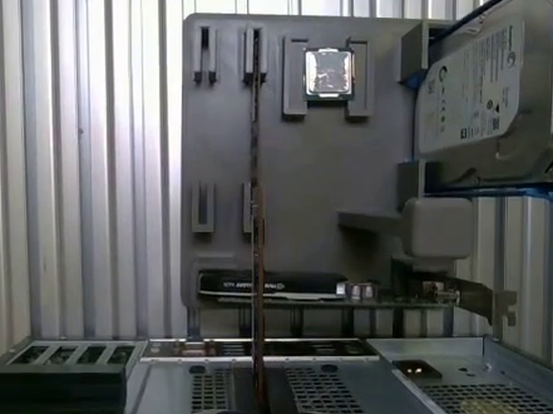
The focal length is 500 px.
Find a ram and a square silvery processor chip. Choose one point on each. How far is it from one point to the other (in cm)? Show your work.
Ram: pixel (256, 138), depth ≈ 35.2 cm
Square silvery processor chip: pixel (329, 72), depth ≈ 34.8 cm
Difference in the image plane ≈ 6.9 cm
Depth difference = 35.2 − 34.8 = 0.4 cm
Distance = √(difference in the image plane² + depth difference²) = √(6.9² + 0.4²) = 6.9 cm
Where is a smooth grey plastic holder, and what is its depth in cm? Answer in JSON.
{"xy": [322, 240], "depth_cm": 36.6}
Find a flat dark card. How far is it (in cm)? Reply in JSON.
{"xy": [310, 286], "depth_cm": 29.7}
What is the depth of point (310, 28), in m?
0.36
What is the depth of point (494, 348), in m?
0.36
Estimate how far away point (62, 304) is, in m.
0.37
